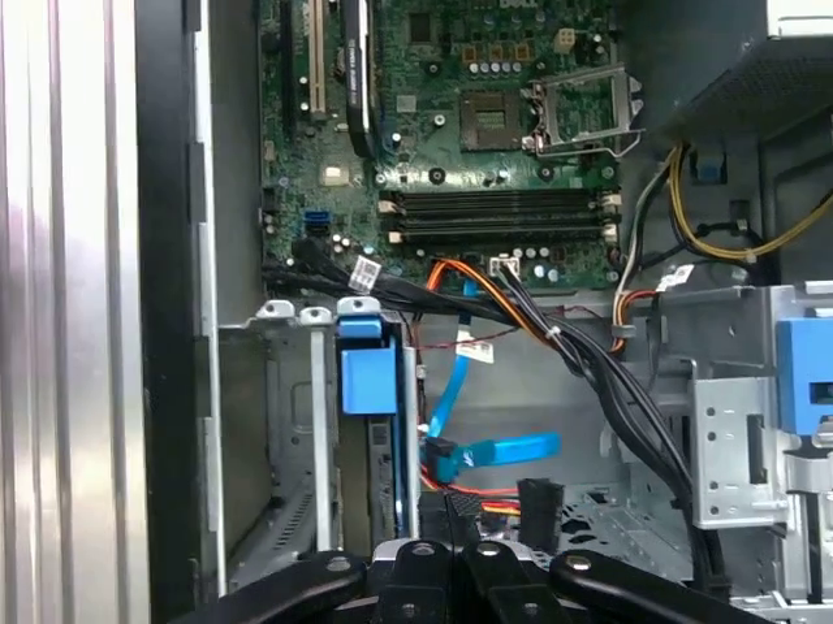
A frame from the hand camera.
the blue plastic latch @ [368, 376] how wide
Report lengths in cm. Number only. 2.2
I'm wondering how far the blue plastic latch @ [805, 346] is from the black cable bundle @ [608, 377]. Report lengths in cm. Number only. 8.9
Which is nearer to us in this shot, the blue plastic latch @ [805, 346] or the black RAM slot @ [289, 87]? blue plastic latch
